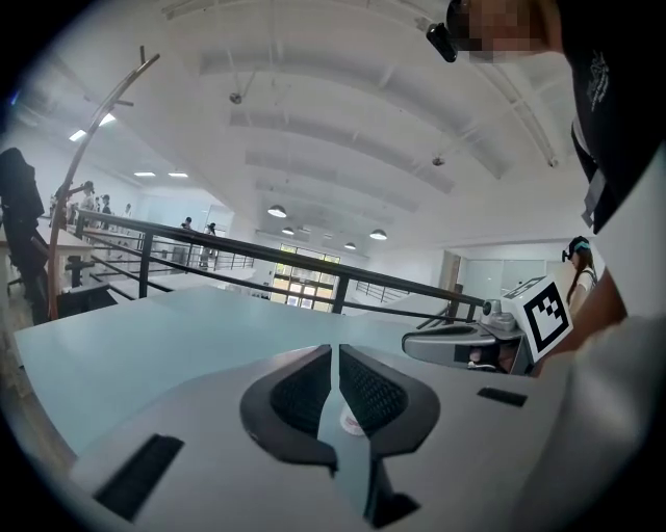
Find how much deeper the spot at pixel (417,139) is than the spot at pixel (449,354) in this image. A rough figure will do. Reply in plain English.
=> That's about 7 ft.
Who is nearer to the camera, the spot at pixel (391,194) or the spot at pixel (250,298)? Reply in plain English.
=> The spot at pixel (250,298) is closest.
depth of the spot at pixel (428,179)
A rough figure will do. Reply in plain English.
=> The depth is 11 ft.
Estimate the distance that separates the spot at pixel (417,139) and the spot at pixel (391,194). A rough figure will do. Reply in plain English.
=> Approximately 7 ft.
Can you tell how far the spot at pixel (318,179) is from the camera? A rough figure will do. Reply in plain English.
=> The camera is 14 ft from the spot at pixel (318,179).
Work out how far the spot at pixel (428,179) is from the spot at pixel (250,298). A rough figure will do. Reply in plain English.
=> I'd say 15 ft.
